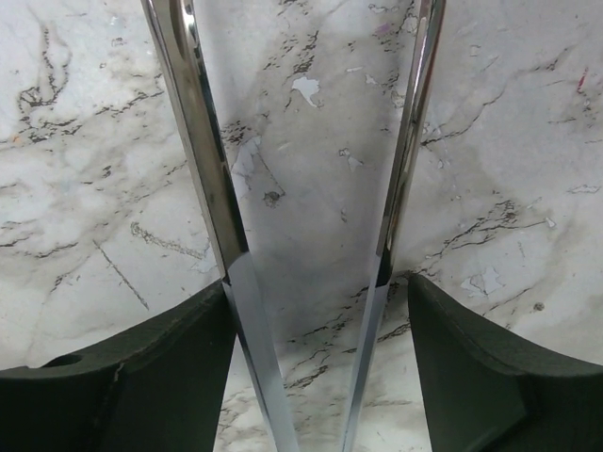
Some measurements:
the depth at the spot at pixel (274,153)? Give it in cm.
about 13.5 cm
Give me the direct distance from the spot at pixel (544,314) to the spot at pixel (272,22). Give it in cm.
about 14.2 cm
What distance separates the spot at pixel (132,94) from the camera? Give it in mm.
about 131 mm
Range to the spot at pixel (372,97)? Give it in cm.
about 12.5 cm
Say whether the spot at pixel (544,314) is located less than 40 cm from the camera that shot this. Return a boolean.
true
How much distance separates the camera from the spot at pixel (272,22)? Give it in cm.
about 11.9 cm
